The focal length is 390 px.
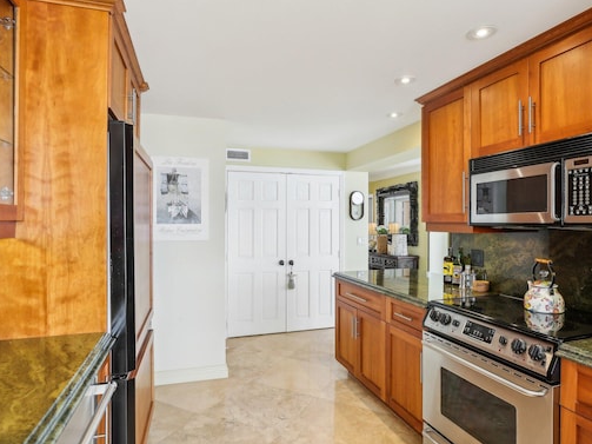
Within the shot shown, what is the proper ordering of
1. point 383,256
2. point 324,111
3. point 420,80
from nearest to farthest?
1. point 420,80
2. point 324,111
3. point 383,256

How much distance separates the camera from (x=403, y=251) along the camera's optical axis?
4.93 meters

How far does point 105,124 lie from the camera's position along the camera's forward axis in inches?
65.5

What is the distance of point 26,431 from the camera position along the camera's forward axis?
0.92m

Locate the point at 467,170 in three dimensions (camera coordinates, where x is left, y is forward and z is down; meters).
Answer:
(-1.10, 2.47, -0.33)

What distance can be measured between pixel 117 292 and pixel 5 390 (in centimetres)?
57

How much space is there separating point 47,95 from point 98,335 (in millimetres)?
1009

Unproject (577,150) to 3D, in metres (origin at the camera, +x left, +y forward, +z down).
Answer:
(-1.29, 1.76, -0.33)

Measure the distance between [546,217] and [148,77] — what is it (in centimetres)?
249

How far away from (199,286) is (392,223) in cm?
441

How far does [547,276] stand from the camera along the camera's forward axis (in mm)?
2214

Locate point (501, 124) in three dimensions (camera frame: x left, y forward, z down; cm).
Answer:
(-119, 223, -56)

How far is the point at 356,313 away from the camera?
320 cm

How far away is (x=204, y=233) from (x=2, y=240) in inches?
77.1

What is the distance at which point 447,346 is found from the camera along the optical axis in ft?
6.94

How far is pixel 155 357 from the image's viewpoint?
341 centimetres

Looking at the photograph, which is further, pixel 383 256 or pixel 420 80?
pixel 383 256

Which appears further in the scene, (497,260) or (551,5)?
(497,260)

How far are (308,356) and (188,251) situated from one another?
166cm

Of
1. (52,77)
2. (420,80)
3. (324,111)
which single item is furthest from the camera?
(324,111)

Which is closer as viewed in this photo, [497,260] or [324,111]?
[497,260]

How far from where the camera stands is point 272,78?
2.57 m

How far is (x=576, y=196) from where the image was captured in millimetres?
1748
